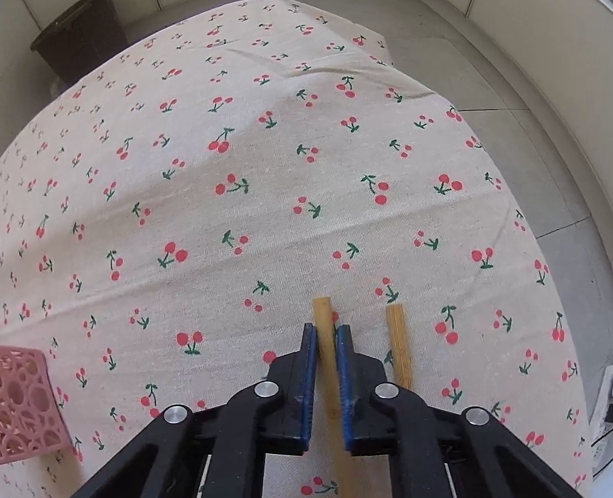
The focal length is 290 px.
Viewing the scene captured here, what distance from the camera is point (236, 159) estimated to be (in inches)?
5.87

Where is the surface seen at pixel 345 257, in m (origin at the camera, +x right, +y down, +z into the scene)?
(0.018, 0.004, 0.135)

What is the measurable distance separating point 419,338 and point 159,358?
12.6 centimetres

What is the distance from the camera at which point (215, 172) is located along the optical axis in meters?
0.148

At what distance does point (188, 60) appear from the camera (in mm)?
187

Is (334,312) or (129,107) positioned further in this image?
(129,107)

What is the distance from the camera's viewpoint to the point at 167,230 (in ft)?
0.470

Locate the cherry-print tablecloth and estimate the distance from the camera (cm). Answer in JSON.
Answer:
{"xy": [280, 166], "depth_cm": 15.0}

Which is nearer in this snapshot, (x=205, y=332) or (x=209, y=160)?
(x=205, y=332)

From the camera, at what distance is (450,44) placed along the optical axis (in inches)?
22.85

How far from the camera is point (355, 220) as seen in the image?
141mm

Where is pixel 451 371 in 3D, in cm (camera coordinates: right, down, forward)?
(6.7, 5.6, 11.4)

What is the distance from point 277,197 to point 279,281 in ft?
0.140

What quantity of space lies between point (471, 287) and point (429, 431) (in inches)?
3.55

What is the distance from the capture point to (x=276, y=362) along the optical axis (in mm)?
95

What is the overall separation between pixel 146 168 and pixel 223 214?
0.203ft

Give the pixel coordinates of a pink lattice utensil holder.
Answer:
(3, 404)

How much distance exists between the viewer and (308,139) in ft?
0.509

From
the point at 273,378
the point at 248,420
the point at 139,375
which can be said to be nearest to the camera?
the point at 248,420
